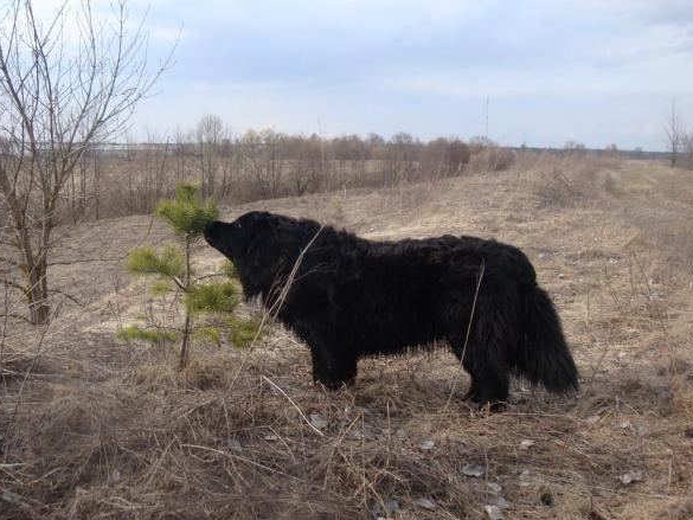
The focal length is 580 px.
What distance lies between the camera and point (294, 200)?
25.8m

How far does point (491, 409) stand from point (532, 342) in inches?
23.9

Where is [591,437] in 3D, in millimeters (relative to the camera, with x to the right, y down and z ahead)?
(1696, 1229, 3971)

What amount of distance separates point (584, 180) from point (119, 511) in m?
28.4

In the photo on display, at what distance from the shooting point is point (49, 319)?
16.0 feet

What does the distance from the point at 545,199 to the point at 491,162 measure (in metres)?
13.0

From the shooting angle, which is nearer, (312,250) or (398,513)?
(398,513)

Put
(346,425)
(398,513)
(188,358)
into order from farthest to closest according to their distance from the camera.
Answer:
(188,358), (346,425), (398,513)

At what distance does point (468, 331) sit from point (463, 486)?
1.19 m

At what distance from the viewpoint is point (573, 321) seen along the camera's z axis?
705 cm

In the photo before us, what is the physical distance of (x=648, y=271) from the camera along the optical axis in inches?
369

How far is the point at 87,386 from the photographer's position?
3819 mm

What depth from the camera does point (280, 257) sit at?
15.7 ft

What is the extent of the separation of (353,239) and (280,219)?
2.18 feet

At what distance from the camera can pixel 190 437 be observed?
3551 millimetres

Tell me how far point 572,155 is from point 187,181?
131 feet

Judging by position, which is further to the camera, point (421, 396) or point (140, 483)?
point (421, 396)

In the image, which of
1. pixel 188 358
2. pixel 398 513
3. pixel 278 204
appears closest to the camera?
pixel 398 513

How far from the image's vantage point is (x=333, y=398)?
4.55 metres

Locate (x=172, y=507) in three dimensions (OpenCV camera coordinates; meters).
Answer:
(-0.91, 1.29, 2.99)

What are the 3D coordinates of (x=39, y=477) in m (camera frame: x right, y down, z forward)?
(-1.69, 1.20, 3.16)

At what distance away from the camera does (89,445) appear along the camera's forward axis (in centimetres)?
337

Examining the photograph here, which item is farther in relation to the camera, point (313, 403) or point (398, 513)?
point (313, 403)
